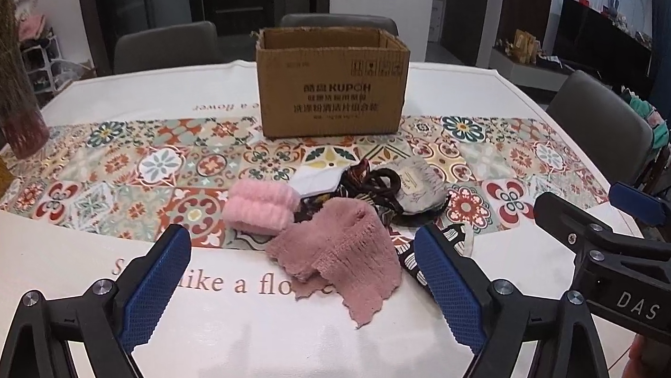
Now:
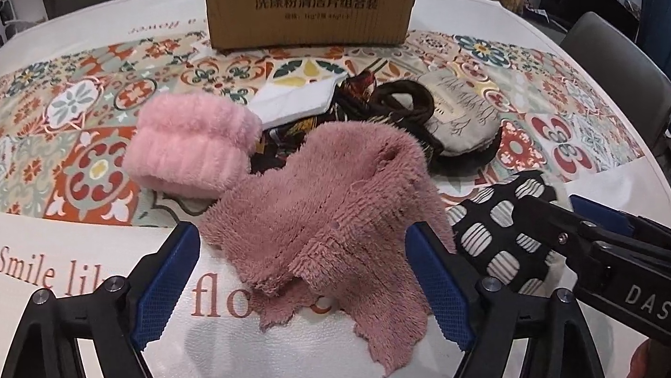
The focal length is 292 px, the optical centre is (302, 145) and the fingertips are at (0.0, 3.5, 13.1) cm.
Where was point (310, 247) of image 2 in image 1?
[321, 256]
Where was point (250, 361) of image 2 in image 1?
[288, 317]
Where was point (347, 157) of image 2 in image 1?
[342, 216]
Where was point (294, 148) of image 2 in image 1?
[317, 210]
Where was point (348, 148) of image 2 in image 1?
[343, 212]
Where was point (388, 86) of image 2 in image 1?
[374, 172]
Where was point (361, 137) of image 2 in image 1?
[349, 206]
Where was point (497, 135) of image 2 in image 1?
[446, 201]
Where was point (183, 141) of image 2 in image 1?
[260, 205]
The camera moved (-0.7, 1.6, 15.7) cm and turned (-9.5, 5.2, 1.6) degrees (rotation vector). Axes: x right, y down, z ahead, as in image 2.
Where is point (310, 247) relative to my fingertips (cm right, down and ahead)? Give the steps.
Same point in image 1: (321, 256)
Lens distortion: too large to triangulate
Depth by eye: about 11.7 cm
Right of the camera = (x - centre x) * depth / focal length = (310 - 302) * 11.7 / 292 = 0.3 cm
Down from the camera = (y - centre y) * depth / focal length = (247 - 145) * 11.7 / 292 = 4.1 cm
Offset = (right, down, depth) - fingertips = (0.3, 4.1, 11.7) - (0.0, 3.5, 13.1) = (0.3, 0.6, -1.4) cm
Is that point where the fingertips would close? yes
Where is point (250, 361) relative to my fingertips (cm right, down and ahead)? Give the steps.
Same point in image 1: (288, 317)
Lens distortion: too large to triangulate
Depth by eye: about 11.3 cm
Right of the camera: about -2.5 cm
Down from the camera: about 10.6 cm
Offset = (right, down, depth) - fingertips = (-2.5, 10.6, 11.3) - (0.0, 3.5, 13.1) = (-2.5, 7.1, -1.8) cm
Is that point where the fingertips would close? no
